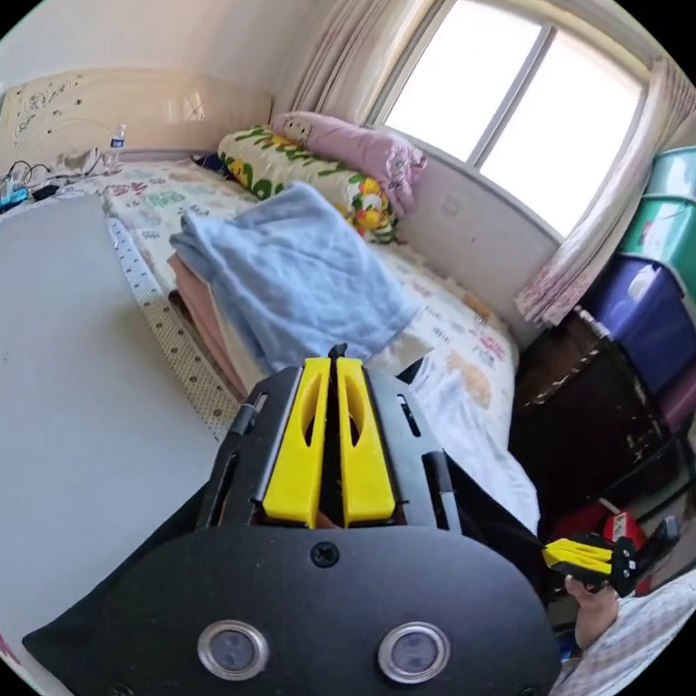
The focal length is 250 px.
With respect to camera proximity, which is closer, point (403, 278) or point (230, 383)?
point (230, 383)

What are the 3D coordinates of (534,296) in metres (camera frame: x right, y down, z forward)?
(1.076, -0.297, 1.233)

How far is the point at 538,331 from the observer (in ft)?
4.55

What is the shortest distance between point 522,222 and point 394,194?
815 millimetres

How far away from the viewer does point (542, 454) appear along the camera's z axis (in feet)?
2.95

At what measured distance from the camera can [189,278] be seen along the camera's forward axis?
409mm

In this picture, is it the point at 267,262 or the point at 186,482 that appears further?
the point at 267,262

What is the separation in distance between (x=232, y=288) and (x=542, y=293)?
5.076 feet

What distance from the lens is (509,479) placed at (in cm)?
43.4

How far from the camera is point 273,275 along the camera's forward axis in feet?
1.25

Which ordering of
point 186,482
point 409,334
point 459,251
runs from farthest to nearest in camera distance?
point 459,251 > point 409,334 > point 186,482

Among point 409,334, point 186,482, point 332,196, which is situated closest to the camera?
point 186,482

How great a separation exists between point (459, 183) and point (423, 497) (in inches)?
72.44

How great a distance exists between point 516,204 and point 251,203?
5.053 feet

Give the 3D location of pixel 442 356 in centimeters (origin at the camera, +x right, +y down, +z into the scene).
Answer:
(30.9, 2.7, 80.6)

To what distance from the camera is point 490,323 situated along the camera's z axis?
4.411 ft

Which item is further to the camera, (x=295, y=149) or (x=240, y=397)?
(x=295, y=149)

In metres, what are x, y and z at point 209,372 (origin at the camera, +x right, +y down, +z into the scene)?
(-0.236, 0.042, 0.394)

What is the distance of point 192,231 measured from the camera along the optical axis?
1.251 feet

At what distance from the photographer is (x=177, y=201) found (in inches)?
32.53

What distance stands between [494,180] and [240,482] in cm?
210.1

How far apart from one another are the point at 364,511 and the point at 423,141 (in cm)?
213.1

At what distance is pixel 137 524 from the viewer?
0.19m
